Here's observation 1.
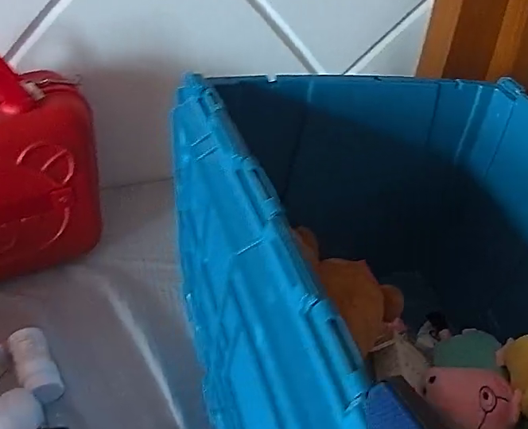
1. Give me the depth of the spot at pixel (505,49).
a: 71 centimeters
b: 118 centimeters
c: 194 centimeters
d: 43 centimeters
a: 71 centimeters
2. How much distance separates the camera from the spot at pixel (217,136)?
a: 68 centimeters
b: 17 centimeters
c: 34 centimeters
c: 34 centimeters
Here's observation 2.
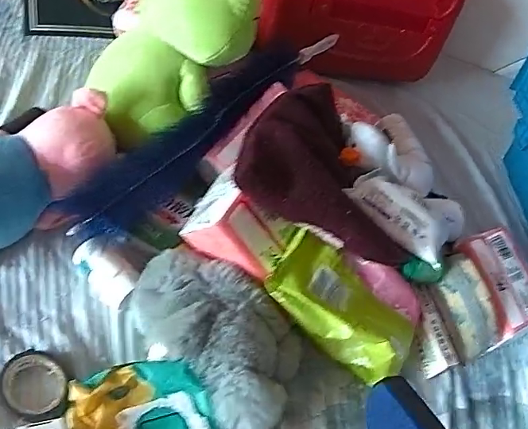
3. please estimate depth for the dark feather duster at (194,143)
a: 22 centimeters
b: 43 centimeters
b: 43 centimeters
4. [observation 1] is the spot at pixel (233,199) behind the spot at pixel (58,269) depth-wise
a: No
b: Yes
a: No
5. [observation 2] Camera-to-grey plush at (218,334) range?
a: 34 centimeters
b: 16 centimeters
a: 34 centimeters
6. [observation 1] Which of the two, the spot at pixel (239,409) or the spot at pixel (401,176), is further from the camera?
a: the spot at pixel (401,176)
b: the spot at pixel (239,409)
a: the spot at pixel (401,176)
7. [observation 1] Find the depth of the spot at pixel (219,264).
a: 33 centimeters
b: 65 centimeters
a: 33 centimeters
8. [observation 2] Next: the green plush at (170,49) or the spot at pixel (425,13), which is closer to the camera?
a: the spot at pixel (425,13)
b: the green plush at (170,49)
b: the green plush at (170,49)
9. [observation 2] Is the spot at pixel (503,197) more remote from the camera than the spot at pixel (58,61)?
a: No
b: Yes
b: Yes
